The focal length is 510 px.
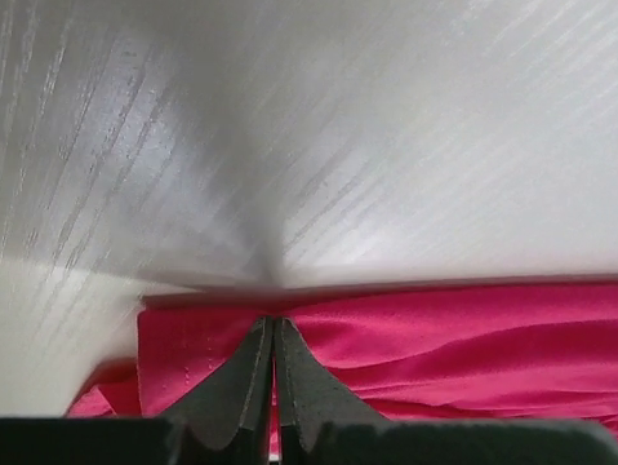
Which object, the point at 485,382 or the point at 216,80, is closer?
the point at 216,80

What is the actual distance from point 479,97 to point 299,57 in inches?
1.51

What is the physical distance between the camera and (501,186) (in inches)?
5.13

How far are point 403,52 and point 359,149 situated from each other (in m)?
0.024

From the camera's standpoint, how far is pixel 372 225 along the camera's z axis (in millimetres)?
136

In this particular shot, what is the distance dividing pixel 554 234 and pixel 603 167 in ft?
0.099

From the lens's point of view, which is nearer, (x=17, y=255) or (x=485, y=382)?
(x=17, y=255)

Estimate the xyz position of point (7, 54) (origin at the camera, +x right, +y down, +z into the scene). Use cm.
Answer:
(-4.8, -2.8, 7.9)

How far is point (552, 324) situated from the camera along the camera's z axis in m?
0.198

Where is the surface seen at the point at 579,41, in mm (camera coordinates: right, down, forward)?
(49, -34, 96)

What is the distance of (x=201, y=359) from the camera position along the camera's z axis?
14.6 centimetres

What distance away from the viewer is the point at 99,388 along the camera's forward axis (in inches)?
7.25

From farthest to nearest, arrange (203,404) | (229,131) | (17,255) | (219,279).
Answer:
1. (219,279)
2. (17,255)
3. (229,131)
4. (203,404)

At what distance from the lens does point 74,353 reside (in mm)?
176

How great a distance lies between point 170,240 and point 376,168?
0.054 metres

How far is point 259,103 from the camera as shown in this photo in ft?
0.313

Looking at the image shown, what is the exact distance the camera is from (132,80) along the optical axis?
8.7 cm

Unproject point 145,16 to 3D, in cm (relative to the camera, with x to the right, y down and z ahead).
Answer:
(-2.5, -3.3, 7.8)

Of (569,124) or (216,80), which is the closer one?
(216,80)

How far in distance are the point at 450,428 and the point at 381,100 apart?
0.078 meters

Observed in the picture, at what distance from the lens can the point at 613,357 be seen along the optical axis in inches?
8.24

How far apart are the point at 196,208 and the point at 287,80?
0.040 meters

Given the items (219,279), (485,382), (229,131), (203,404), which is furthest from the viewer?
(485,382)
